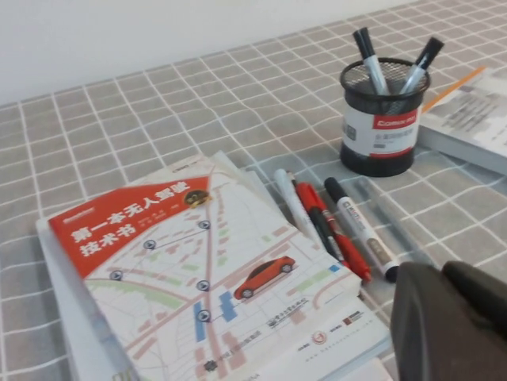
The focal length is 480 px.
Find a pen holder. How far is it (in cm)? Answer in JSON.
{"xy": [381, 123], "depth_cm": 47.3}
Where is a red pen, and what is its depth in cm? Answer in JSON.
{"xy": [360, 267], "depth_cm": 40.6}
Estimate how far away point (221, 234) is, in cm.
42.1
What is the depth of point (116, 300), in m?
0.378
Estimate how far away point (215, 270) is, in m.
0.391
